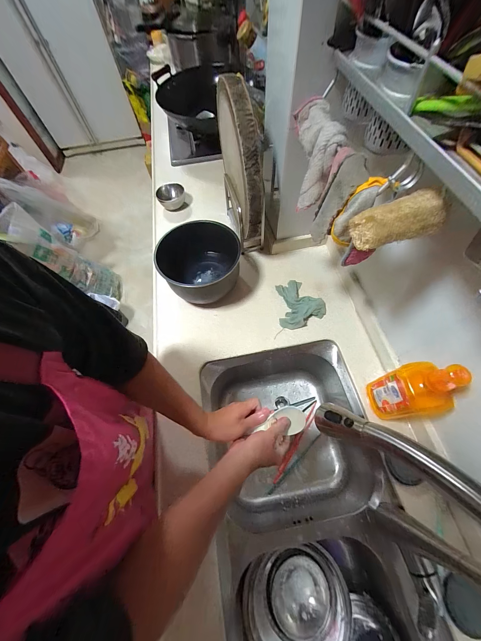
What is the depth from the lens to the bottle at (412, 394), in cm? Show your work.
Edge pixels: (366, 388), (471, 382)
Real size across the line of sight: about 21.4 cm
Size in the image = sqrt((471 - 366)^2 + (388 - 382)^2) = 105 px
Focal length: about 230 px
Distance from the camera = focal length * real size / size in the image = 230 * 21.4 / 105 = 46.9 cm
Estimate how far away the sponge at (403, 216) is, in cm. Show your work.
Edge pixels: (350, 239), (445, 204)
Real size across the line of sight: about 12.9 cm
Size in the image = sqrt((445 - 350)^2 + (239 - 204)^2) = 101 px
Distance from the camera = focal length * real size / size in the image = 230 * 12.9 / 101 = 29.4 cm
